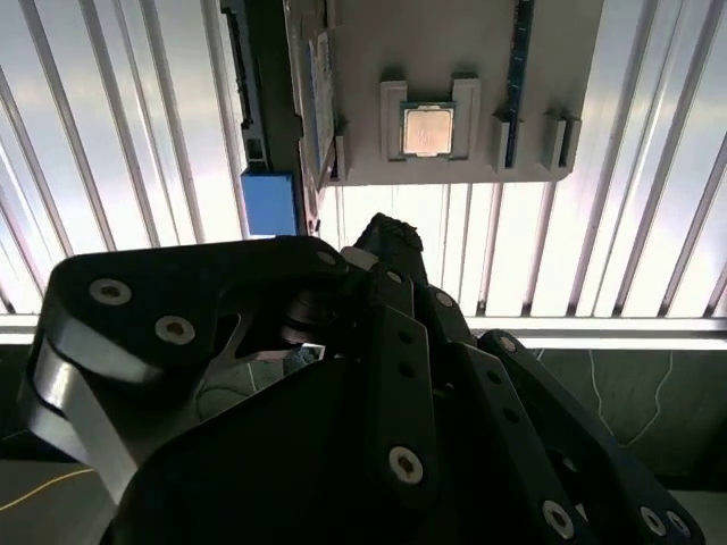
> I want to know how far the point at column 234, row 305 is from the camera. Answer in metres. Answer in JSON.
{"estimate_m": 0.092}
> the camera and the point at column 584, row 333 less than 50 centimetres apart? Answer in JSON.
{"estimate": true}
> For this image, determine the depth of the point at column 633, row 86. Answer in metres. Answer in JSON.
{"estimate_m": 0.305}
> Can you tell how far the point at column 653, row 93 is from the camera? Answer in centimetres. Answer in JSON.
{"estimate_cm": 30.5}
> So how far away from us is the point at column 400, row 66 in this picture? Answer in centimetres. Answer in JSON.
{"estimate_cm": 29.4}
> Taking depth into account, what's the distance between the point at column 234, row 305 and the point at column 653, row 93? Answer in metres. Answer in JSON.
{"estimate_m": 0.336}
